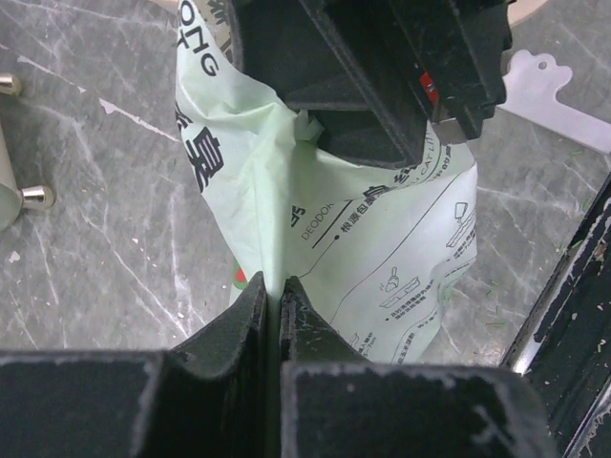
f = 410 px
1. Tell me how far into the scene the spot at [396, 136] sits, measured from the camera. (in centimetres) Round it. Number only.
11
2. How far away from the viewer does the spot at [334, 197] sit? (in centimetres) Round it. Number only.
17
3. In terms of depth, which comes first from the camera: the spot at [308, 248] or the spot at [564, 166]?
spot at [308, 248]
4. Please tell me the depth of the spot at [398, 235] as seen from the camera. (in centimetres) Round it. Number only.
20
